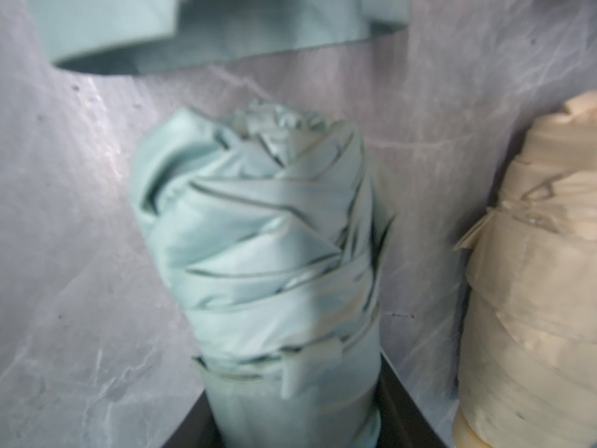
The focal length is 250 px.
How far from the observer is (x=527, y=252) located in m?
0.073

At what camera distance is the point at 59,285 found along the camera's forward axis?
8.4 centimetres

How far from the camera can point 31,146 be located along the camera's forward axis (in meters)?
0.068

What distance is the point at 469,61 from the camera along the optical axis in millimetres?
77

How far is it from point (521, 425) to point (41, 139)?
0.186 metres

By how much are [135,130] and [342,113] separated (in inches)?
2.33

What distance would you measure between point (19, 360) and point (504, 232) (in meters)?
0.171

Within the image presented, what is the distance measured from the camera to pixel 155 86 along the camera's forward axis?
2.63 inches

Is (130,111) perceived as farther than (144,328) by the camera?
No

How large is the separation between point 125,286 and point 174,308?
0.017m

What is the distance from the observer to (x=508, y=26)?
0.244ft

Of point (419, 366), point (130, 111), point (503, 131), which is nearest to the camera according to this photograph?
point (130, 111)

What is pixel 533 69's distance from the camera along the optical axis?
0.081m

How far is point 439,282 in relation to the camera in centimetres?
11.2

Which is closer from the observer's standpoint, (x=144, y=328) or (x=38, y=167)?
(x=38, y=167)

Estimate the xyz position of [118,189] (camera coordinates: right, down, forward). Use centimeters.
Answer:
(-5.3, -0.9, 7.5)

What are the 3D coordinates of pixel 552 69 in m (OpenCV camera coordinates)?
(0.087, -0.049, 0.082)
